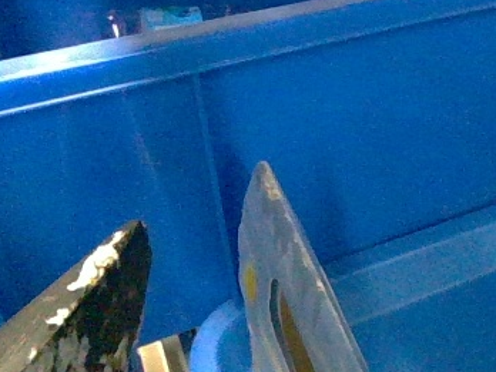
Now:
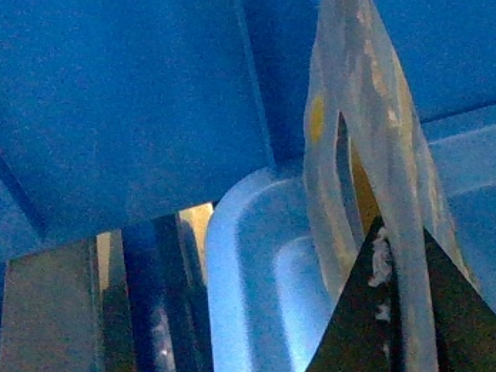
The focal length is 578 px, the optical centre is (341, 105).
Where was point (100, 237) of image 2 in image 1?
hidden
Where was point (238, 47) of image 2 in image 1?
[211, 206]
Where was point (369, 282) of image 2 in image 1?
on the gripper
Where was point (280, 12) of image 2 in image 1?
[244, 178]
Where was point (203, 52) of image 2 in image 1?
[183, 211]
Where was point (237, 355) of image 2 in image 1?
out of view
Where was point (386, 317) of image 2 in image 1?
on the gripper
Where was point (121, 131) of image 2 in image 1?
hidden
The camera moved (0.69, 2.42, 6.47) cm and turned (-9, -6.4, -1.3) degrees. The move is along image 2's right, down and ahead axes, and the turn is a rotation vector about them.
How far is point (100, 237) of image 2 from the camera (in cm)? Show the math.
Same point in image 1: hidden, so can't triangulate
Depth: about 25.3 cm
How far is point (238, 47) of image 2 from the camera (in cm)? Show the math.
Same point in image 1: (211, 206)
Lens distortion: small
Without the rotation = (211, 206) rotated by (9, 6.4, 1.3) degrees = (278, 111)
Parallax in y = 111 - 47 = 64 px
Pixels from centre = 111 - 105 = 6 px
Depth = (focal length * move down - pixels from centre * move ahead) / parallax = (578 * 2.42 - 6 * 6.47) / 64 = (1398.76 - 38.82) / 64 = 1359.94 / 64 = 21.2 cm
